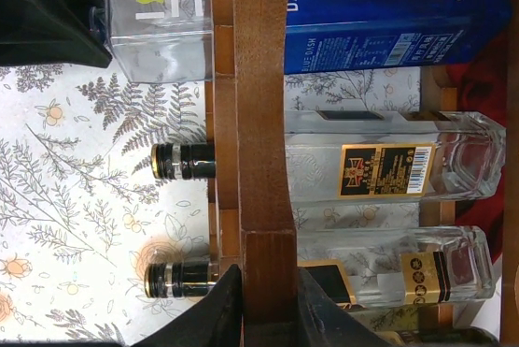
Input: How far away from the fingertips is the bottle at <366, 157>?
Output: Roughly 0.181 m
